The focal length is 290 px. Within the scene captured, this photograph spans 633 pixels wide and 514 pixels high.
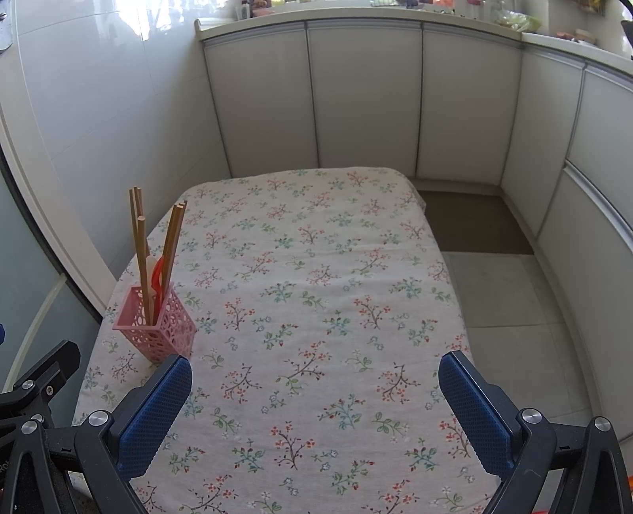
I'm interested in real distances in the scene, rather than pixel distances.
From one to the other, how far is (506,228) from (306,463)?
1121 millimetres

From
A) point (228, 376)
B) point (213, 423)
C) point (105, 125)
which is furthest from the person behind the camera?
point (105, 125)

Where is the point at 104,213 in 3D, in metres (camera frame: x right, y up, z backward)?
(-0.499, 0.124, -0.550)

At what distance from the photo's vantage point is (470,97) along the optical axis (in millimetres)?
855

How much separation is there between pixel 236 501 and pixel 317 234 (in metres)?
0.465

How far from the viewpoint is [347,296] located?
1.457ft

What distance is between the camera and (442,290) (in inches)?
17.16

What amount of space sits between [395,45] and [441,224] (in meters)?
0.688

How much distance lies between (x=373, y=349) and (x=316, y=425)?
12.7cm

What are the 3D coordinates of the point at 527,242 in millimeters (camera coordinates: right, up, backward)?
(821, 96, -943)

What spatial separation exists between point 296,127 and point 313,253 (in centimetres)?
73.5

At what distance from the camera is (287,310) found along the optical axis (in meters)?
0.436

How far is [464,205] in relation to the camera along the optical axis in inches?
44.38

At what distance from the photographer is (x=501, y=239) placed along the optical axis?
0.968 m

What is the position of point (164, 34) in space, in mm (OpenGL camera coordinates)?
(-474, 717, -602)

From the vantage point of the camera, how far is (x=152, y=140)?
2.277 feet

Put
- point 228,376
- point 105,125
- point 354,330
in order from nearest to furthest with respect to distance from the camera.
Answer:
point 228,376, point 354,330, point 105,125

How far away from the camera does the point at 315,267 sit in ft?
1.645

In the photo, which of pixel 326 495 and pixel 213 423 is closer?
pixel 326 495

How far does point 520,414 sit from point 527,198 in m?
1.143

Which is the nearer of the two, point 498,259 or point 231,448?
point 231,448

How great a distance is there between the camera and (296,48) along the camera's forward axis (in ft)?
2.699

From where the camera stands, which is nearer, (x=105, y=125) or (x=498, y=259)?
(x=105, y=125)
